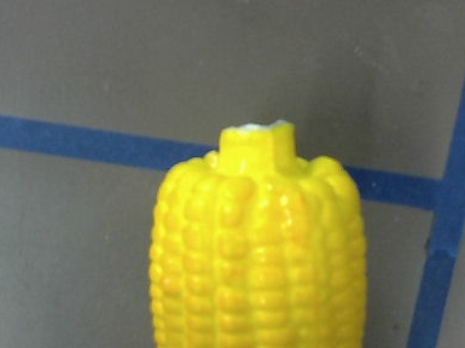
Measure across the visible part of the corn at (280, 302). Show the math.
Actual size ≈ 4.9 cm
Endpoints: (151, 302), (366, 302)
Size in the image = 366 - 151 = 215 px
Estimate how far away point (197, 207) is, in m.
0.119
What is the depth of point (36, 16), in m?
0.167
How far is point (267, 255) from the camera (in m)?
0.113
